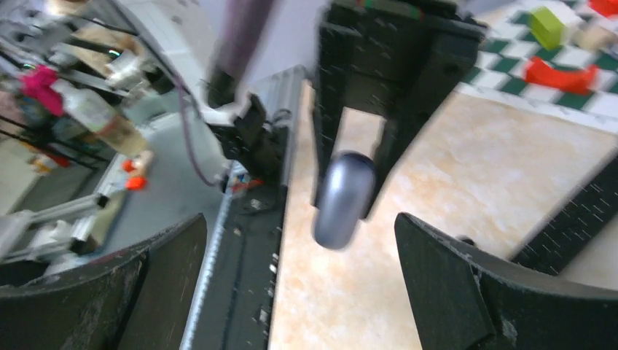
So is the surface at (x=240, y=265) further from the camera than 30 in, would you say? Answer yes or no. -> no
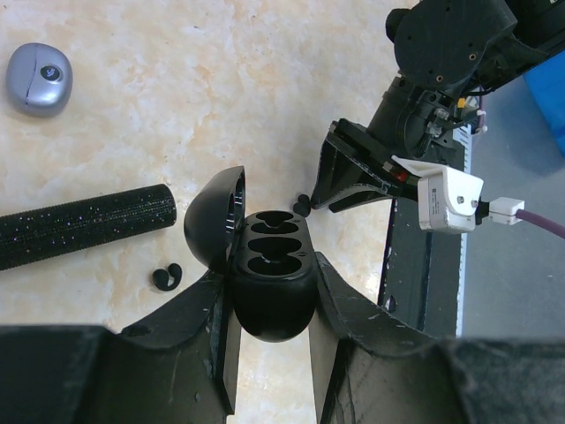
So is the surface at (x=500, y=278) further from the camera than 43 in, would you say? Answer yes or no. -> no
